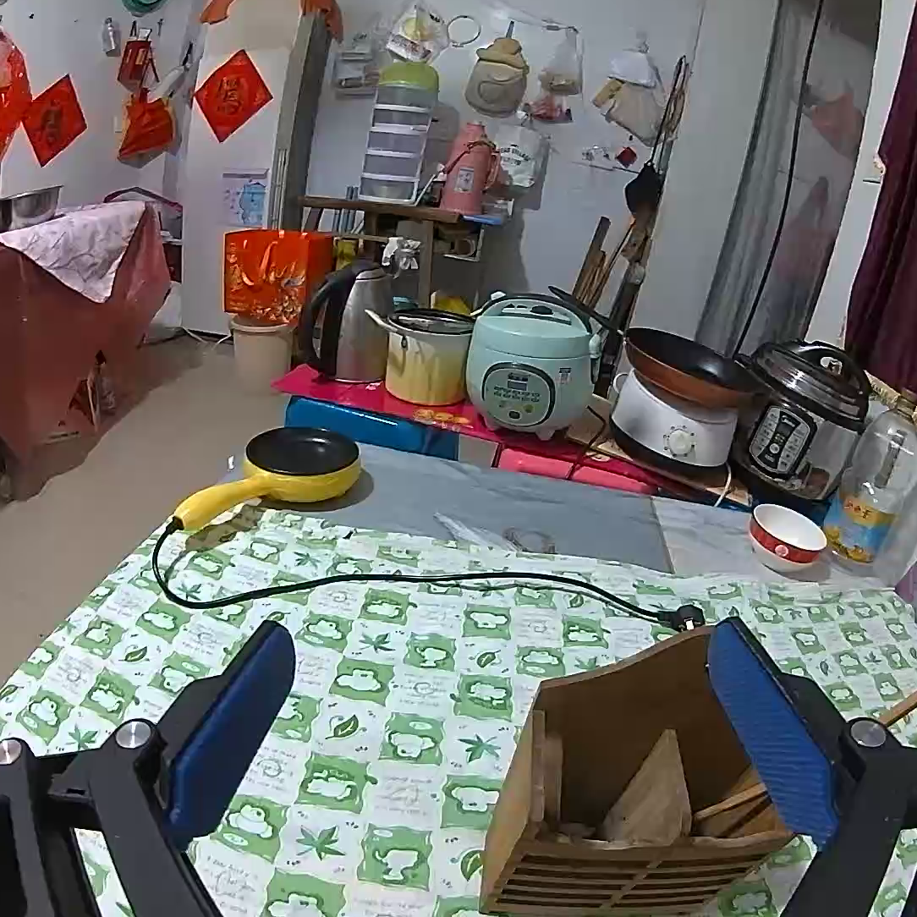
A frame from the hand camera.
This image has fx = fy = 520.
To get the slatted wooden holder seen at (606, 718) over to the rice cooker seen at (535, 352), would it have to move closer to the camera or farther from the camera? -> farther
The slatted wooden holder seen at (606, 718) won't move. To reach it, does the rice cooker go up or down in the image? -> down
The slatted wooden holder seen at (606, 718) is where the kettle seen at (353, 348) has to end up. Which way does it move, left or right? -> right
In camera-relative terms, what left/right, up/down and forward/back movement carries the kettle seen at (353, 348) to the position of the rice cooker seen at (535, 352)? -> right by 33.2 cm, down by 5.0 cm, back by 14.1 cm
